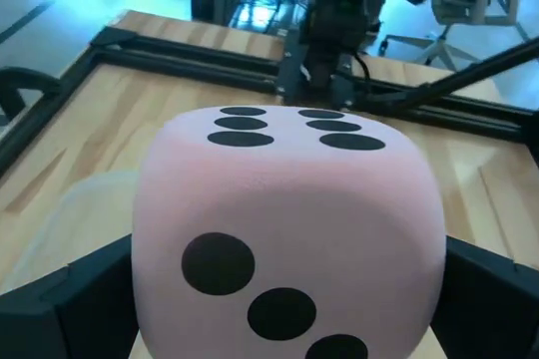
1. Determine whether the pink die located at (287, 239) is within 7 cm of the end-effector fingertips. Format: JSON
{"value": true}
